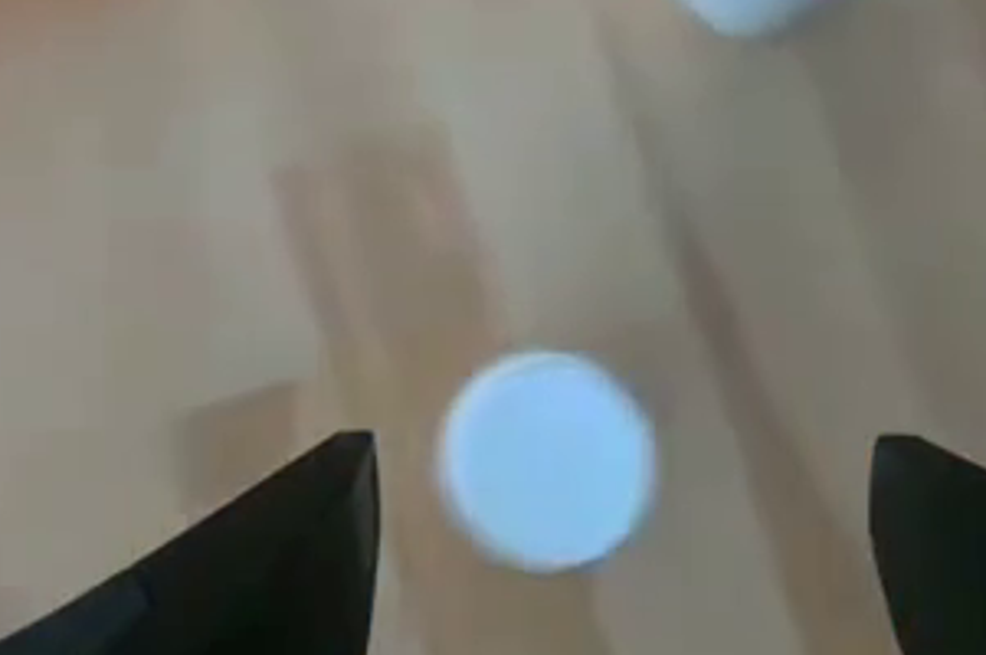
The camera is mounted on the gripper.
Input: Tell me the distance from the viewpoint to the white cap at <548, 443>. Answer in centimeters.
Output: about 19.2 centimeters
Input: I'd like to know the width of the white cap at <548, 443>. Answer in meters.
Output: about 0.039 meters
